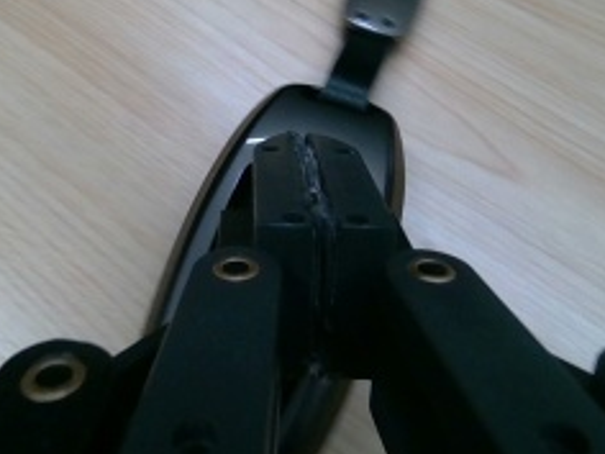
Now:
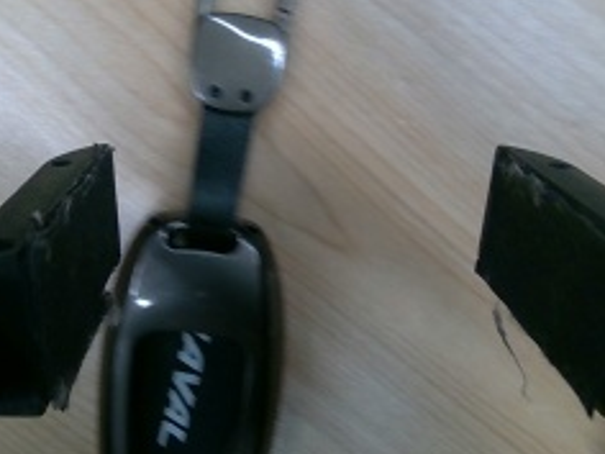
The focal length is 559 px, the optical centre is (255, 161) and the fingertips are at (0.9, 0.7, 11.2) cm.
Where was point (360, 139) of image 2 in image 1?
[501, 83]
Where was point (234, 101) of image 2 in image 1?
[378, 25]
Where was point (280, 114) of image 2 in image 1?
[422, 64]
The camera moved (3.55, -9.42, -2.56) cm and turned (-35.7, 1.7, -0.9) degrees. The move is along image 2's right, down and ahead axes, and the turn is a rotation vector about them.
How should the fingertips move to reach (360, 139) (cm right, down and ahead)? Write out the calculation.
In image 1: (501, 83)
Lens distortion: small
Corrected for the turn = (501, 83) rotated by (35.7, -1.7, 0.9) degrees = (570, -360)
Shift in y = -360 - 139 = -499 px
Pixels from centre = -360 - 161 = -521 px
Depth = (focal length * move down - pixels from centre * move ahead) / shift = (559 * (-9.42) - (-521) * (-2.56)) / (-499) = (-5265.78 - 1333.76) / (-499) = -6599.54 / (-499) = 13.2 cm
Right of the camera = (x - centre x) * depth / focal length = (360 - 255) * 13.2 / 559 = 2.5 cm
Down from the camera = (y - centre y) * depth / focal length = (139 - 161) * 13.2 / 559 = -0.5 cm
From the fingertips = (right, down, depth) - fingertips = (2.5, -0.5, 13.2) - (0.9, 0.7, 11.2) = (1.6, -1.2, 2.0) cm
Between the fingers? no
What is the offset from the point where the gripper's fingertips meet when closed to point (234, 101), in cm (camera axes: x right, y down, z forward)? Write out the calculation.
In image 1: (378, 25)
Lens distortion: small
Corrected for the turn = (378, 25) rotated by (35.7, -1.7, 0.9) degrees = (422, -483)
Shift in y = -483 - 101 = -584 px
Pixels from centre = -483 - 161 = -644 px
Depth = (focal length * move down - pixels from centre * move ahead) / shift = (559 * (-9.42) - (-644) * (-2.56)) / (-584) = (-5265.78 - 1648.64) / (-584) = -6914.42 / (-584) = 11.8 cm
Right of the camera = (x - centre x) * depth / focal length = (234 - 255) * 11.8 / 559 = -0.4 cm
Down from the camera = (y - centre y) * depth / focal length = (101 - 161) * 11.8 / 559 = -1.3 cm
From the fingertips = (right, down, depth) - fingertips = (-0.4, -1.3, 11.8) - (0.9, 0.7, 11.2) = (-1.3, -2.0, 0.6) cm
Between the fingers? maybe
